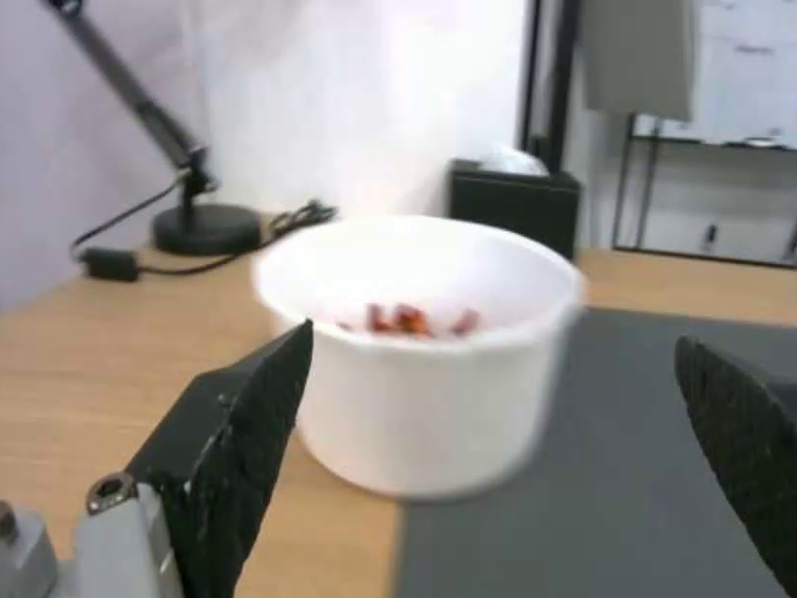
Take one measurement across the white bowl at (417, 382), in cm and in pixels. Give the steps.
Physical size ≈ 22.3 cm
Endpoints: (417, 216), (417, 497)
Size in pixels = 497 − 216 = 281 px
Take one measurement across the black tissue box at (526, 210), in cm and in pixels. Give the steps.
Physical size ≈ 19.0 cm
Endpoints: (447, 201), (576, 217)
Size in pixels = √((576 − 447)² + (217 − 201)²) = 130 px
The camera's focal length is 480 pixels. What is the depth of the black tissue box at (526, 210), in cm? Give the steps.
Distance = focal length × physical size ÷ size in pixels = 480 × 19.0 ÷ 130 = 70.2 cm
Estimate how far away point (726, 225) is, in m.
3.075
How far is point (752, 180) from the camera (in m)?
2.975
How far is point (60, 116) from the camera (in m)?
0.762
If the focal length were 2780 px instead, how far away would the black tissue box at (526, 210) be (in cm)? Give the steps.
Distance = focal length × physical size ÷ size in pixels = 2780 × 19.0 ÷ 130 = 406.3 cm
